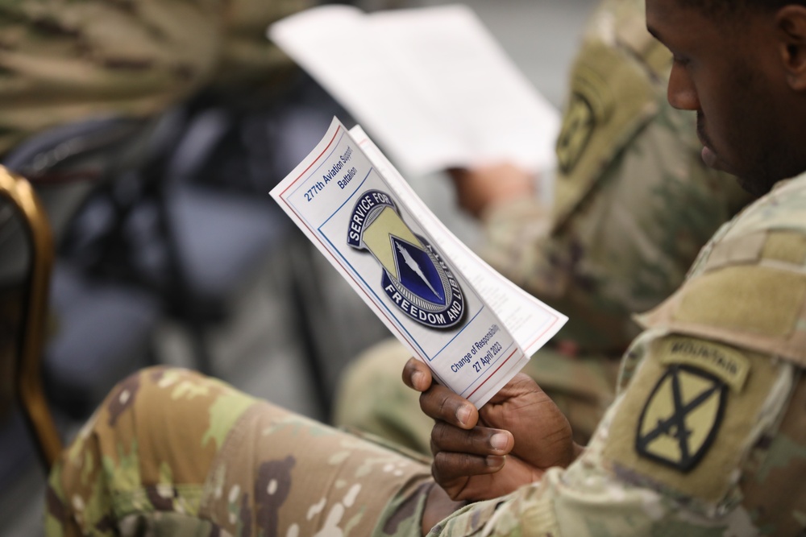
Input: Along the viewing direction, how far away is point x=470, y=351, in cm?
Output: Around 95.6cm.
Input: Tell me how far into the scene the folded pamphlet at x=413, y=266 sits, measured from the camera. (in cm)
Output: 95.9cm, roughly.
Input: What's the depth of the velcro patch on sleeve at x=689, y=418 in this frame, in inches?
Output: I'd estimate 32.5in.
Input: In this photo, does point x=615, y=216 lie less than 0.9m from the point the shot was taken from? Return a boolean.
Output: false
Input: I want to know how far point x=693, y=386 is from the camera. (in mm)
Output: Looks like 828mm.
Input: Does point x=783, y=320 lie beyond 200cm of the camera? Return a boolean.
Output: false
